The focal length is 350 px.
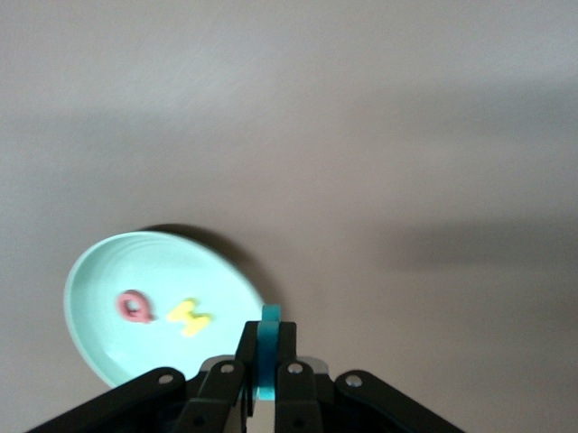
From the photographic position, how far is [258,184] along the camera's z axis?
281 millimetres

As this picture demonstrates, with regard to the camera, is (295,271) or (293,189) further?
(295,271)

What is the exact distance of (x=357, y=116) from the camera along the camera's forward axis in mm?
251

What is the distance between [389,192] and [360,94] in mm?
75

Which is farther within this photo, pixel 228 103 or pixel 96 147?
pixel 96 147

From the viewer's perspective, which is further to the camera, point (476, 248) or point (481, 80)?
point (476, 248)

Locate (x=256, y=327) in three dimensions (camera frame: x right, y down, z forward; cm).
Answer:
(-1.5, 4.7, 15.3)

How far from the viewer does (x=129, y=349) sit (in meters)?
0.358

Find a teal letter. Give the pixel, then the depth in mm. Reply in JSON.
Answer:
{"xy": [268, 347], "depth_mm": 140}

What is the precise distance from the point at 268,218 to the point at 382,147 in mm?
105

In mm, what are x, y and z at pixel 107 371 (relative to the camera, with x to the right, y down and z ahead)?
(-186, 152, 350)

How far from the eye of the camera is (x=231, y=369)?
116 millimetres

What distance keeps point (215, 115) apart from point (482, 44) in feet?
0.624

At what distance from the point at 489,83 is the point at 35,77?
0.346 metres

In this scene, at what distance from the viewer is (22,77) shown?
0.935 ft

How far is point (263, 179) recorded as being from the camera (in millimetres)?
279

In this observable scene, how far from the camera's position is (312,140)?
0.262 meters

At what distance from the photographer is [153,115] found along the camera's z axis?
0.277m
